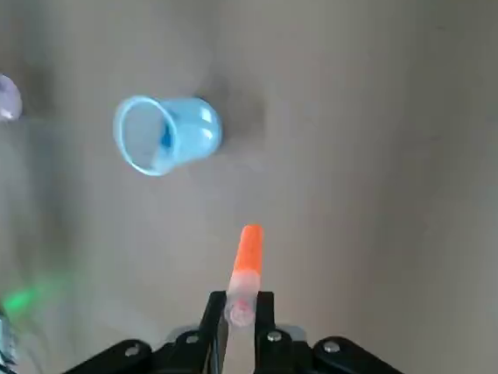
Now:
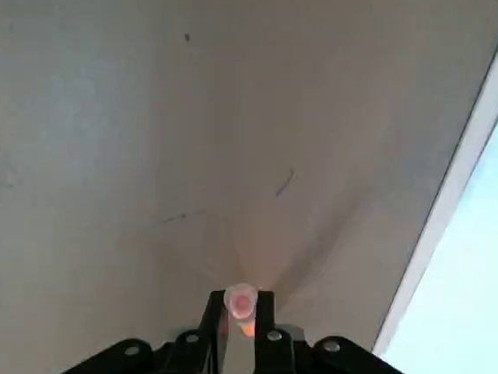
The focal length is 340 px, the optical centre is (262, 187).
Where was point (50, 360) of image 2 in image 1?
[285, 266]
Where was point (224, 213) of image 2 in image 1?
[447, 138]
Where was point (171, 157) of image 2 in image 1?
[416, 101]
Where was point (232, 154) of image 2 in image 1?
[459, 96]
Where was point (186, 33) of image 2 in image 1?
[440, 25]
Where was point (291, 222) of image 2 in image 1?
[497, 142]
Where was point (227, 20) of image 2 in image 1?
[467, 15]
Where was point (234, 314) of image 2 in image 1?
moved
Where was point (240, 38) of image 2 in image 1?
[474, 24]
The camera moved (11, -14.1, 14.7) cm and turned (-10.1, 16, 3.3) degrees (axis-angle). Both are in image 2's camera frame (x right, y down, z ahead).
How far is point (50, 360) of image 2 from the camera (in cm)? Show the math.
Match in image 1: (285, 266)
Lens distortion: small
Without the rotation = (285, 266) rotated by (10.1, -16, -3.3) degrees = (192, 207)
Disparity in y = 207 − 360 = -153 px
Pixels from centre = 207 − 187 = 20 px
Depth = (focal length × move down − pixels from centre × move ahead) / disparity = (340 × (-14.1) − 20 × 14.7) / (-153) = (-4794 − 294) / (-153) = -5088 / (-153) = 33.3 cm
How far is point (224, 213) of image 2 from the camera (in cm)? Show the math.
Match in image 1: (447, 138)
Lens distortion: small
Without the rotation = (447, 138) rotated by (10.1, -16, -3.3) degrees = (338, 75)
Disparity in y = 75 − 213 = -138 px
Pixels from centre = 75 − 187 = -112 px
Depth = (focal length × move down − pixels from centre × move ahead) / disparity = (340 × (-14.1) − (-112) × 14.7) / (-138) = (-4794 − (-1646.4)) / (-138) = -3147.6 / (-138) = 22.8 cm
